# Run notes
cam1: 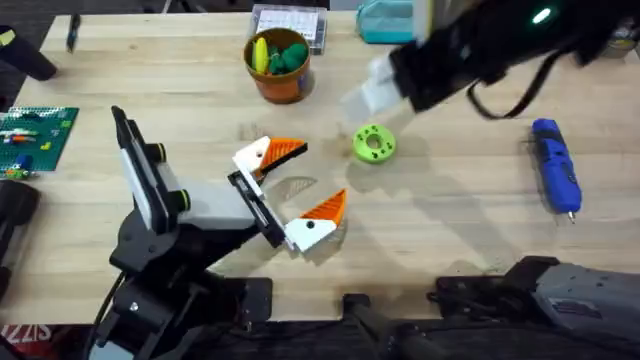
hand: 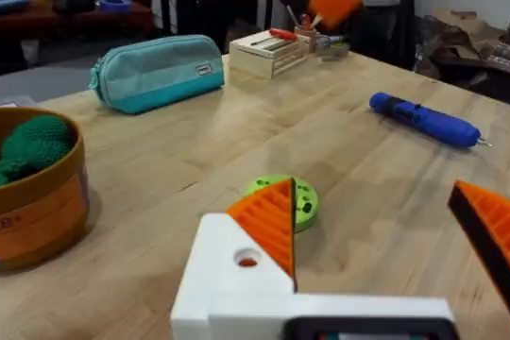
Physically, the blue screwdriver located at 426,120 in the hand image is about 21 centimetres in length.
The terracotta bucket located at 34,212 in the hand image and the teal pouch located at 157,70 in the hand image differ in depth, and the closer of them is the terracotta bucket.
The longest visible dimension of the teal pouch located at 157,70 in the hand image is 23 centimetres.
